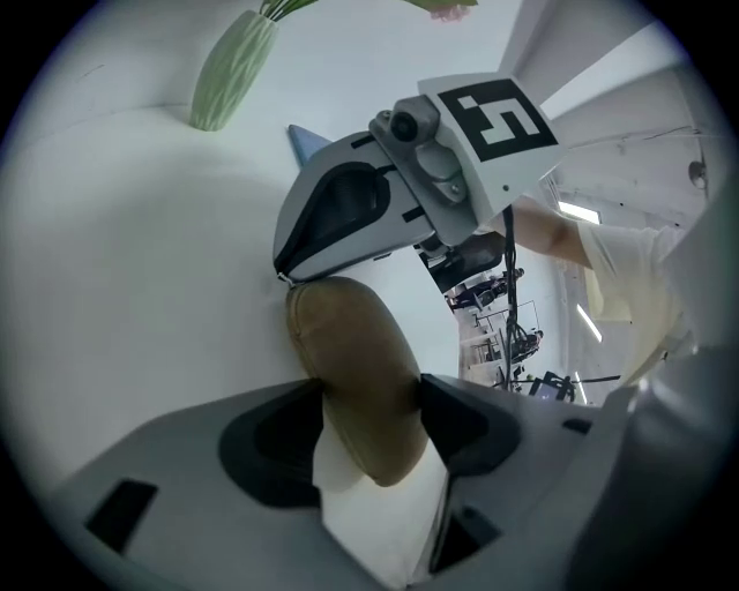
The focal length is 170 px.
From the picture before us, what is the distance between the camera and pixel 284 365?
4.43 inches

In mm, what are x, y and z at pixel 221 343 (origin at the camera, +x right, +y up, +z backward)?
(-91, -29, -85)

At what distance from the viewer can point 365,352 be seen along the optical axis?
3.49 inches

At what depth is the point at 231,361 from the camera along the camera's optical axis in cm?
8.7

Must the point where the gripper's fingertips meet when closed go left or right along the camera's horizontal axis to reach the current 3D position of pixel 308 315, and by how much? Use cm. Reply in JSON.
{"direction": "left", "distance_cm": 4.1}

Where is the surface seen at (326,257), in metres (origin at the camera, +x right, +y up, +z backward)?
(-0.027, 0.023, -0.106)

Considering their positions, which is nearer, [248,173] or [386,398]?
[386,398]

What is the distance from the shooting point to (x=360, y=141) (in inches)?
3.86

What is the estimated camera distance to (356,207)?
11.9 centimetres

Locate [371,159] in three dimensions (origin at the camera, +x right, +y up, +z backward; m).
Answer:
(0.001, 0.090, -0.098)

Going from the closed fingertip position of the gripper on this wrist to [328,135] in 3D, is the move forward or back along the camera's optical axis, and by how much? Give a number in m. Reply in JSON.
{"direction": "forward", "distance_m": 0.171}

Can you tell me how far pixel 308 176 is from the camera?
0.102 metres

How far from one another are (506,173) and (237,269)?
0.575 feet

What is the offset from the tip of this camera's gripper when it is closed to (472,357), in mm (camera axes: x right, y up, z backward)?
(2181, -1268, -3166)

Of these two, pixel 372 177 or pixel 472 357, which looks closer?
pixel 372 177

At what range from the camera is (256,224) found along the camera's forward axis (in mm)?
126

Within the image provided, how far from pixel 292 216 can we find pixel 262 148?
14.8cm

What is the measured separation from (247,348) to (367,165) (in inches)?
5.63

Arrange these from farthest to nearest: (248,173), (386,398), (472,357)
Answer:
(472,357), (248,173), (386,398)

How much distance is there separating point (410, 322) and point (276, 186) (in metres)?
0.260

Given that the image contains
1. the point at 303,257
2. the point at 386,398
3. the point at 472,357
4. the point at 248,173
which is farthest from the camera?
the point at 472,357

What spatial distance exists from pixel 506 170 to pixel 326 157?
11.1 cm

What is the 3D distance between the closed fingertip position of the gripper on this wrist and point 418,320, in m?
0.211

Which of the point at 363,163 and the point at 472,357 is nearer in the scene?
the point at 363,163

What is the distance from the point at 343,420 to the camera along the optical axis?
8.7 cm

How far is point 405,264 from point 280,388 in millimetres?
295

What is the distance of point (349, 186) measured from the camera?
4.40 inches
